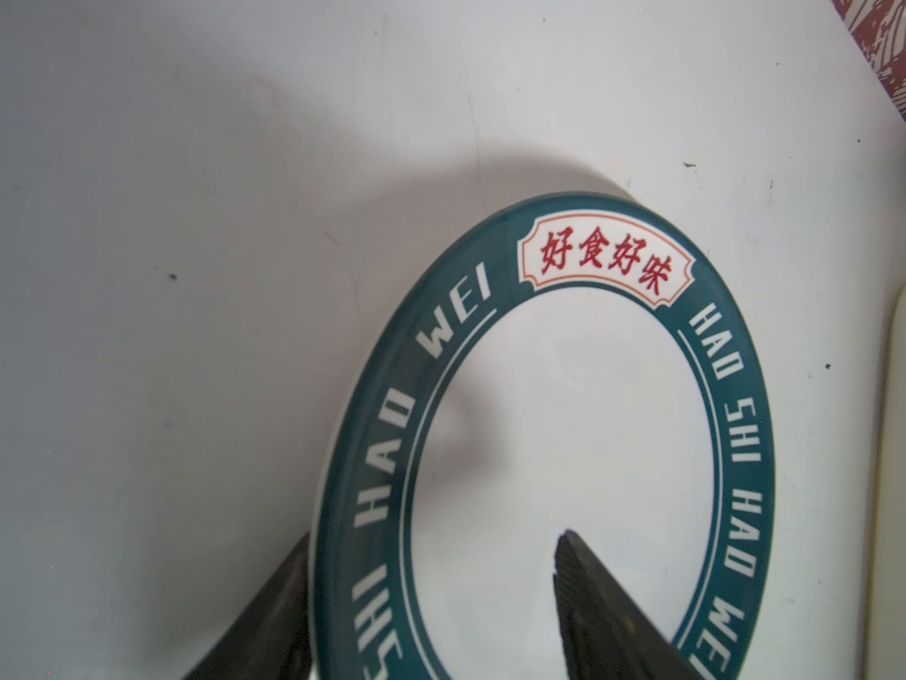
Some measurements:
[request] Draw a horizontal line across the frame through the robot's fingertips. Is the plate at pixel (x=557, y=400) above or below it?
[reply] above
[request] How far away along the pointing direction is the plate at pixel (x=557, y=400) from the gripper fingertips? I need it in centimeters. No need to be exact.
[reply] approximately 4 cm
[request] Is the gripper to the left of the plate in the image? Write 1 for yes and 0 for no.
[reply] 1
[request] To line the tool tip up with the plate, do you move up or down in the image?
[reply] up
